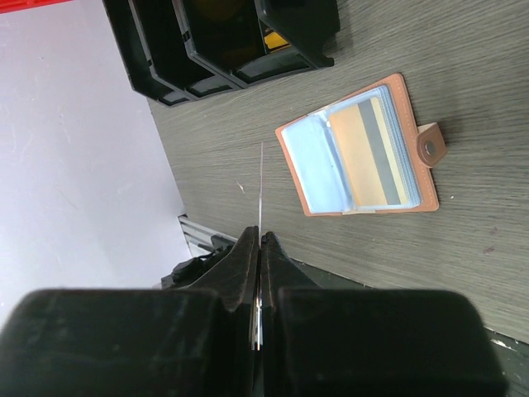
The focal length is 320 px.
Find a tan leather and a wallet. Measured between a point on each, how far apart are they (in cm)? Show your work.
Tan leather: at (423, 159), depth ≈ 19.0 cm
Wallet: at (359, 155), depth ≈ 27.1 cm
Difference across the image ≈ 2.0 cm
Depth difference = 27.1 - 19.0 = 8.1 cm
Total distance = √(difference across the image² + depth difference²) = √(2.0² + 8.1²) = 8.3 cm
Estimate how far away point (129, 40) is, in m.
0.472
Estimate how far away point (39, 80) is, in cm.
64.9
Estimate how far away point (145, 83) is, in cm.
49.0
